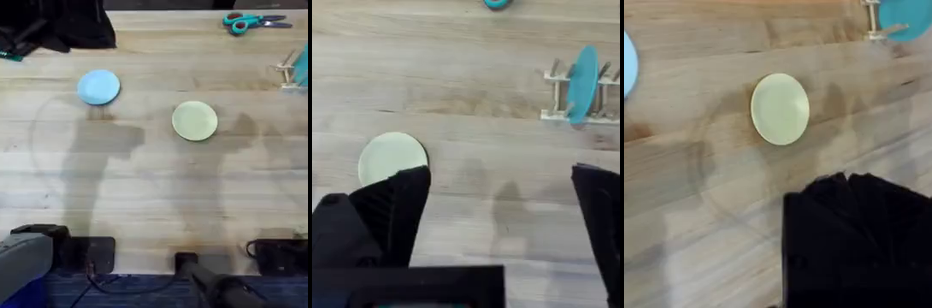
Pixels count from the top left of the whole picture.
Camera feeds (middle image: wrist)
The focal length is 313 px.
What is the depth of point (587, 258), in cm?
48.1
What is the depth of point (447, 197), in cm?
50.7
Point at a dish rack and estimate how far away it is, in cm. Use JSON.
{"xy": [557, 114], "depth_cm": 50.7}
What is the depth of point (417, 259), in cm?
49.3
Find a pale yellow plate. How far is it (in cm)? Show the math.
Location: (392, 157)
Opposite edges: (357, 165), (421, 144)
Span in the image = √((421 - 357)² + (165 - 144)²) = 67 px
Physical span ≈ 11.1 cm
Distance from the camera = focal length × physical span / span in the image = 313 × 11.1 / 67 = 51.9 cm
